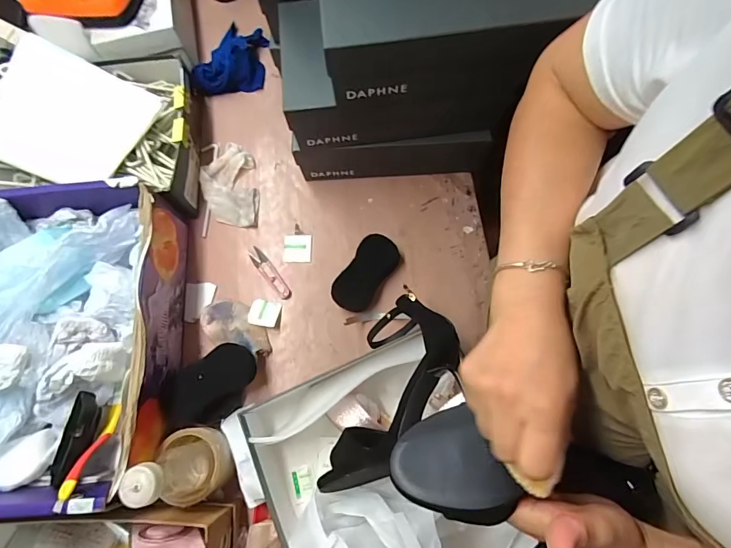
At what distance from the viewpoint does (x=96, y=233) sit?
0.551 m

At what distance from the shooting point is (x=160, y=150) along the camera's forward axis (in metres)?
0.677

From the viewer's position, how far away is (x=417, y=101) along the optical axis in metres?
0.519

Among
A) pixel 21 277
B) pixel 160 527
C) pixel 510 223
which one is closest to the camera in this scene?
pixel 510 223

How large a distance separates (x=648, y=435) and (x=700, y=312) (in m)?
0.091

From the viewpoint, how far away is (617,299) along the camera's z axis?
244 mm

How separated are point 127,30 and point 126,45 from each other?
0.073 ft

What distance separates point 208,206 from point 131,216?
0.419 feet

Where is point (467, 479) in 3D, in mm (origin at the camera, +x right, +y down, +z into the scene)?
(75, 152, 304)

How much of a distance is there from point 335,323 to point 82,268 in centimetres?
36.9

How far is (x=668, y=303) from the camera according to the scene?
219 millimetres

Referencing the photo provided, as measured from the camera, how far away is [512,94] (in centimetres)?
53.0

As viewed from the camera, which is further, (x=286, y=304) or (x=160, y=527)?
(x=286, y=304)

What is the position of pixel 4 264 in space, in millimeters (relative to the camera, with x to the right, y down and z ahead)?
(-476, -13, 541)

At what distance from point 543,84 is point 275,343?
1.604 feet

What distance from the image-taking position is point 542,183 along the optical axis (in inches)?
12.98

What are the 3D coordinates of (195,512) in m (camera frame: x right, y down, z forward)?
(-0.211, 0.294, 0.507)

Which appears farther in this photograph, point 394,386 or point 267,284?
point 267,284

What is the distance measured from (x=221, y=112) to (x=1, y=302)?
462mm

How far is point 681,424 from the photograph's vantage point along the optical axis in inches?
8.87

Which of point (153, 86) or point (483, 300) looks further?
point (153, 86)

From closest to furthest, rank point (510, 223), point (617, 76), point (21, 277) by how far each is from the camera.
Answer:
point (617, 76)
point (510, 223)
point (21, 277)

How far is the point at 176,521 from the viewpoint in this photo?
481 millimetres
